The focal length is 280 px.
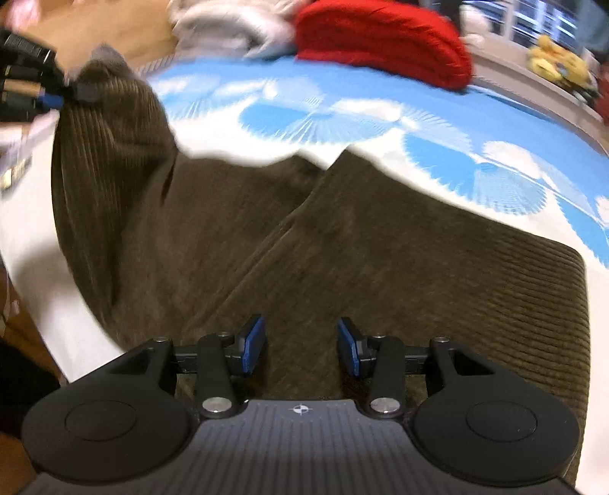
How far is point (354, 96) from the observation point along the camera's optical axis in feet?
1.781

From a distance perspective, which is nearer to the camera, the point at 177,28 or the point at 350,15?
the point at 350,15

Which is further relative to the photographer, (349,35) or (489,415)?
(349,35)

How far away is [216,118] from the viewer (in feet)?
1.526

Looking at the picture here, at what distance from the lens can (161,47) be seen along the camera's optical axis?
867mm

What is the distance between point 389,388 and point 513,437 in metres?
0.035

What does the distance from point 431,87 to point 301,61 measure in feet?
1.399

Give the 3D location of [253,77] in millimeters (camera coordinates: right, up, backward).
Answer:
(-129, 475, -641)

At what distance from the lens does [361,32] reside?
628 millimetres

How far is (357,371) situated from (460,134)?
0.536 meters

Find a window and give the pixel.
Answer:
(548,19)

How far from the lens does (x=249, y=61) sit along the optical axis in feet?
2.605

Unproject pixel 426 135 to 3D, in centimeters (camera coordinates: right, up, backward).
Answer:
(21.8, 21.0, -43.1)

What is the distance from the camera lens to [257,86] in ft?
1.928

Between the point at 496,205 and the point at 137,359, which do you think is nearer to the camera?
the point at 137,359

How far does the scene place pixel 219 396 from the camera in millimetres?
60

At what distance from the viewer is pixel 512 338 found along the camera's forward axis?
158 millimetres

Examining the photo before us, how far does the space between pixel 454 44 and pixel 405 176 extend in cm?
60.6
